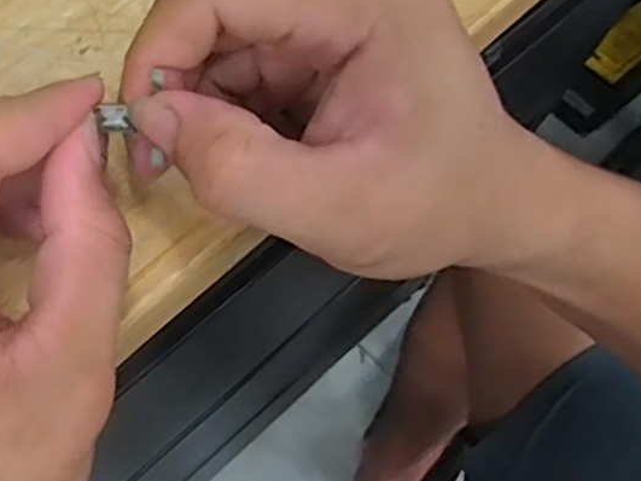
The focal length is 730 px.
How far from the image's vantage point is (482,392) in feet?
2.129

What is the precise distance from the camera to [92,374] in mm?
154

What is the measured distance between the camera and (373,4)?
0.537 ft

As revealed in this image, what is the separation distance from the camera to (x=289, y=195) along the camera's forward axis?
16.9cm

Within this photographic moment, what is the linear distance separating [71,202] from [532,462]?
18.13 inches

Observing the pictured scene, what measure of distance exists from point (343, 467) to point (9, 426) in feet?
3.112

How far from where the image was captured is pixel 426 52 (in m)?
0.171

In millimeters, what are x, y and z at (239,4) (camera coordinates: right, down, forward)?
(-19, -55, 164)

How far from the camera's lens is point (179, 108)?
0.171m

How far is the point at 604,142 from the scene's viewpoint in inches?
50.84

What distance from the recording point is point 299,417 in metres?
1.044

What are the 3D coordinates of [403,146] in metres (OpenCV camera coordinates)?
(0.019, -0.022, 0.175)

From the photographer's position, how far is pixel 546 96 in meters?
1.239

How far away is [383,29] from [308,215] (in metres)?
0.046

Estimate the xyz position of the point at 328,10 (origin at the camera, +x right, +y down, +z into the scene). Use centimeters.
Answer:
(0.2, -5.2, 16.4)

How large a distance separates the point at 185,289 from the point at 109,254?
60 millimetres
